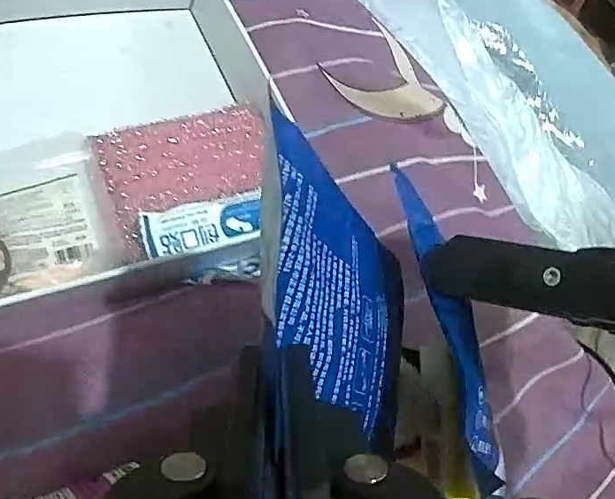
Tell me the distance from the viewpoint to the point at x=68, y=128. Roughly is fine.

27 centimeters

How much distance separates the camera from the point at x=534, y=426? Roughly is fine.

29 centimeters

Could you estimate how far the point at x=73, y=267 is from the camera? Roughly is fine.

23 centimeters

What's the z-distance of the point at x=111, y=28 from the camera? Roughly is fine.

31 centimeters

